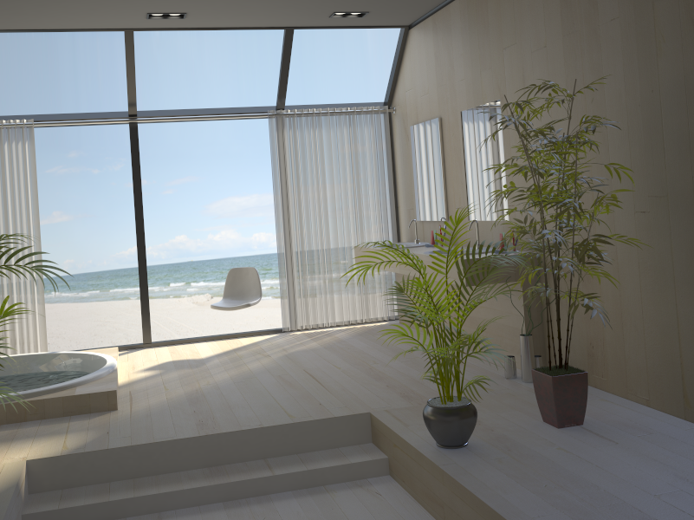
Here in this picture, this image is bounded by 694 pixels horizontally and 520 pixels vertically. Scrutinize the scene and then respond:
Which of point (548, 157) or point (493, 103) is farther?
point (493, 103)

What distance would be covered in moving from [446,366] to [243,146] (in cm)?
1432

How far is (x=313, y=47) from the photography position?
56.3 ft

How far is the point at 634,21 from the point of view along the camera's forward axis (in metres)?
3.95

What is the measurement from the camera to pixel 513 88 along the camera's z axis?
5.21 m

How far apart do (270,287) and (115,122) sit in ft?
36.0

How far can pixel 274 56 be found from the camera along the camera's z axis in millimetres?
17136

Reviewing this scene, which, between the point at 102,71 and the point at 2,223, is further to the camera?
the point at 102,71

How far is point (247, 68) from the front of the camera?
1709cm

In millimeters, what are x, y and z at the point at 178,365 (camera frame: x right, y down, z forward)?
(-1329, 828, 6107)

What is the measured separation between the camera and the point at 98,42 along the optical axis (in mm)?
16306

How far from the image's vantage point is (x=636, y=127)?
404 centimetres

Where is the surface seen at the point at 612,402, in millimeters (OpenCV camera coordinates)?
(1450, 771, 4348)

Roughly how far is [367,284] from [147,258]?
10562 mm

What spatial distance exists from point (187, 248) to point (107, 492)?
44.3 feet

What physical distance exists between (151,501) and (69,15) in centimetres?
368

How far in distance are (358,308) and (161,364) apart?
2.06m

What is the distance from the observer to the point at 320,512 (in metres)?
3.75

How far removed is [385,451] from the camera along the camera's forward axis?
4.23m

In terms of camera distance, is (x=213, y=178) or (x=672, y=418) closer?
(x=672, y=418)

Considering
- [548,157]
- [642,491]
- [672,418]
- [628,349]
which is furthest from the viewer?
[628,349]

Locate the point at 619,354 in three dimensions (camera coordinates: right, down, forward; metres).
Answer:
(1.52, 0.52, 4.42)

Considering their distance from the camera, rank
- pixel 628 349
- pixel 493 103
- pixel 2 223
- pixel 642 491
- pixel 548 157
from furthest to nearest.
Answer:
pixel 2 223 > pixel 493 103 > pixel 628 349 > pixel 548 157 > pixel 642 491
